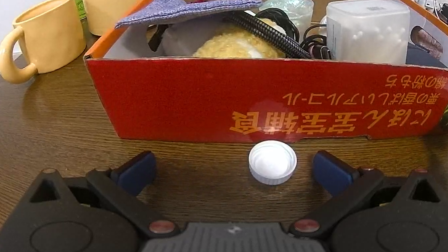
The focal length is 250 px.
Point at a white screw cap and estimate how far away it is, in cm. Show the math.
Position in the image: (272, 160)
Opposite edges: (248, 162), (296, 162)
Size in the image = 296 - 248 = 48 px
Actual size: about 2.9 cm
Distance = focal length * actual size / size in the image = 250 * 2.9 / 48 = 15.1 cm
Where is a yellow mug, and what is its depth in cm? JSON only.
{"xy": [48, 31], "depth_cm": 22.5}
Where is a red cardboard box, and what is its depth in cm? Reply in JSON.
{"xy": [153, 97], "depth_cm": 14.0}
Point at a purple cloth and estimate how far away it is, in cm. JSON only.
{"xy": [174, 9], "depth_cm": 14.4}
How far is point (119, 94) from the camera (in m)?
0.139
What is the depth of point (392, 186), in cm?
7.7
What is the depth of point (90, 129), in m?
0.178
